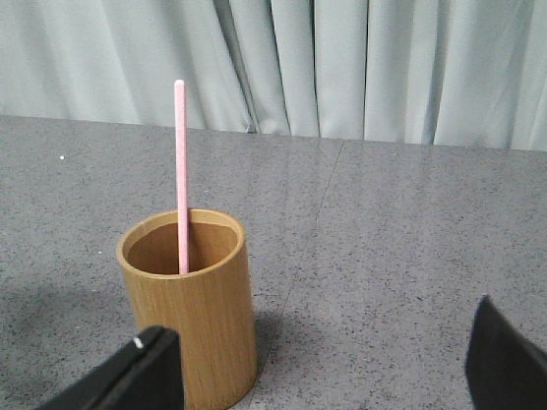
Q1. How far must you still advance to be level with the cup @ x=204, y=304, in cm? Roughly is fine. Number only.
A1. 17

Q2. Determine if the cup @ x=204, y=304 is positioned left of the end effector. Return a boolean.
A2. True

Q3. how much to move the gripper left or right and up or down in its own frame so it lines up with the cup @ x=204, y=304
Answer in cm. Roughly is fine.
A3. left: 7, then down: 8

